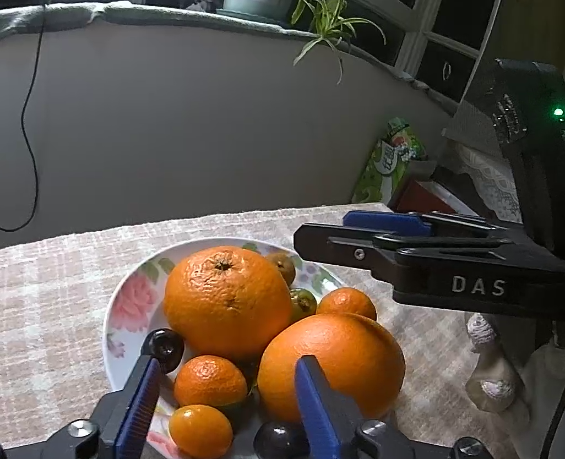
Question: What distance is the spot at pixel (307, 198) from the camera at in millimeters? Leave out the unit.
Answer: 877

Question: Distance of the green packet seen at (391, 158) from the lens in millimeters? Leave out the unit.
Answer: 871

Question: Along the camera's optical axis, how much farther is the spot at pixel (379, 165) than the spot at pixel (427, 354) in millimeters? Leave out the unit.
Answer: 639

Question: Which lies at the greater depth: the spot at pixel (118, 71) or the spot at pixel (452, 60)?
Answer: spot at pixel (452, 60)

Question: Does the spot at pixel (169, 256) sit beyond the 90 millimetres mark from the camera?
Answer: yes

Question: Roughly how far is the green packet seen at (391, 158) from the spot at pixel (379, 165) in the actual scene in millimeters? Leave out the unit.
Answer: 46

